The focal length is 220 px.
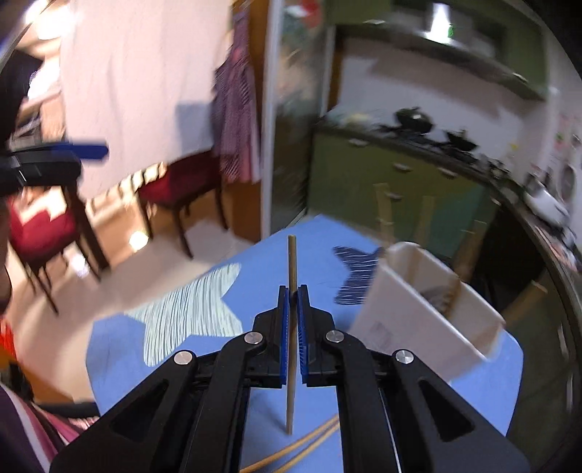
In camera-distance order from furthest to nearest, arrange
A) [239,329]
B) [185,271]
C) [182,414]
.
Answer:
1. [185,271]
2. [239,329]
3. [182,414]

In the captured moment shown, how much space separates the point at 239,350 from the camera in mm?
64

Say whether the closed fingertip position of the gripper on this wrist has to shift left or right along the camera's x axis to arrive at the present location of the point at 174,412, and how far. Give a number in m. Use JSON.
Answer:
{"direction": "left", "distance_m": 0.031}

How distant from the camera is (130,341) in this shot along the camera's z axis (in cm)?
22.9

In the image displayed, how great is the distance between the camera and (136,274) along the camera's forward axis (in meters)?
1.235

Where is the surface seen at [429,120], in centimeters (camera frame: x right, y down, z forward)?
(96.2, -82.2, 116.0)

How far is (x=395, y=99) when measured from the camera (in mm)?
1436

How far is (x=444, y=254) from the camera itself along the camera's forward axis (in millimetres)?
1433

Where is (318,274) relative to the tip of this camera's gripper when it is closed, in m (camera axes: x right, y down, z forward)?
(0.048, 0.021, 0.238)

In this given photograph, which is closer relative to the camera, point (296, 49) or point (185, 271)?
point (296, 49)

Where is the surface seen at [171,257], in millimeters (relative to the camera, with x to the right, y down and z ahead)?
(-807, 121, 1393)

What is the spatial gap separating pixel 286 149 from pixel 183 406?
1315 millimetres

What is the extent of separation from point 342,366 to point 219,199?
156.9cm

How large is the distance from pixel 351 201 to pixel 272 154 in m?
0.750

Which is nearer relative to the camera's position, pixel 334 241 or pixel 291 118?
pixel 334 241

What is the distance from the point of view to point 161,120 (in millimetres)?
748

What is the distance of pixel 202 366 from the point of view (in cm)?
6.0

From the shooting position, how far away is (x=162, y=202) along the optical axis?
45.95 inches

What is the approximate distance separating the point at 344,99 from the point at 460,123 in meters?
1.042

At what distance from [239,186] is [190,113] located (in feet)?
1.738

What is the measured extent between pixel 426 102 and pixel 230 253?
6.394 feet

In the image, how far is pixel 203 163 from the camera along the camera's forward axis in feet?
4.057

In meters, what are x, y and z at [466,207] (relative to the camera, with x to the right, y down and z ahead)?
(1.201, -0.223, 1.162)

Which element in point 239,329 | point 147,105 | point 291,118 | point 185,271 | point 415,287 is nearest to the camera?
point 415,287

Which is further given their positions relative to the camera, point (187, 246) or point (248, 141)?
point (187, 246)

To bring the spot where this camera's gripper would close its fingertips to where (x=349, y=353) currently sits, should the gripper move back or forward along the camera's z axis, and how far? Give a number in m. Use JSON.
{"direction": "back", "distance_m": 0.065}

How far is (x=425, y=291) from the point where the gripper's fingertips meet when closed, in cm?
14.9
